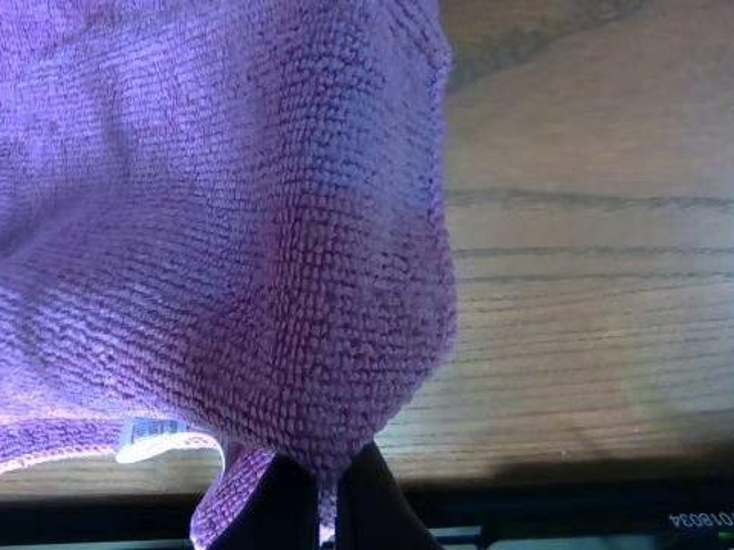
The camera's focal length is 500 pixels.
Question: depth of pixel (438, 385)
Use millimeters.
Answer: Seen from the camera, pixel (438, 385) lies at a depth of 205 mm.

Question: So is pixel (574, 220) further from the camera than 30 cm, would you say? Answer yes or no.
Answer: no

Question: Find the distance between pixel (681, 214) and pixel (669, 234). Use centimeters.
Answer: The 3D distance between pixel (681, 214) and pixel (669, 234) comes to 0.8 cm.

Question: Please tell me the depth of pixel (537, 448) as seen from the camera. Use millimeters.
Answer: In camera coordinates, pixel (537, 448) has a depth of 227 mm.

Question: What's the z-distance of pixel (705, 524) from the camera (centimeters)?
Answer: The camera sees pixel (705, 524) at a depth of 21.7 cm.

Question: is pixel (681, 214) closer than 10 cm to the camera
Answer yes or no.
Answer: no

